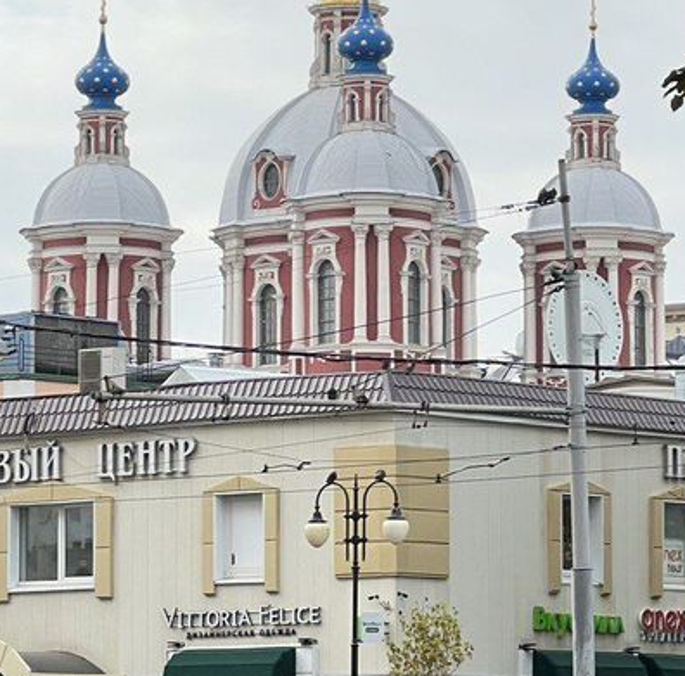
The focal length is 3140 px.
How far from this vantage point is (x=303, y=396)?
56853 millimetres

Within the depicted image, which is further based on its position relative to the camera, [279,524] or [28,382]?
[28,382]

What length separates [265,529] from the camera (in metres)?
56.5

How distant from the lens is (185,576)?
57.7m

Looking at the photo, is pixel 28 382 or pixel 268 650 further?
pixel 28 382

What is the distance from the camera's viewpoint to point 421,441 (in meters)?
55.7

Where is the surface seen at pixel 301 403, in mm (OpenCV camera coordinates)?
(-658, 1063, 50787)

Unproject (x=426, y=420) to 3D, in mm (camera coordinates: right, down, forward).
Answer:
(1495, 1480, 55933)

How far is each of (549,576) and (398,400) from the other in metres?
4.78

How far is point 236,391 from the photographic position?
57968 mm

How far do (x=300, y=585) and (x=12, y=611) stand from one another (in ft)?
23.0

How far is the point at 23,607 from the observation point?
197 feet

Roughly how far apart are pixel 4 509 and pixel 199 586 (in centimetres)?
503

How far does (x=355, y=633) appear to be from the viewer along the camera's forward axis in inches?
1961

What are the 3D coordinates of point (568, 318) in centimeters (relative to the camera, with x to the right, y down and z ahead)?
(283, -24, 3935)

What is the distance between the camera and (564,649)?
57942 millimetres

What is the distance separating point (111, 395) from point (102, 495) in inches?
351

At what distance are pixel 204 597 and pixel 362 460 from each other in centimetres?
431

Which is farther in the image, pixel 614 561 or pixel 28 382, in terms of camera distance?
pixel 28 382

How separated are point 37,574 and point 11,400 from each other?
350 cm

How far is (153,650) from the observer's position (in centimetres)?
5797
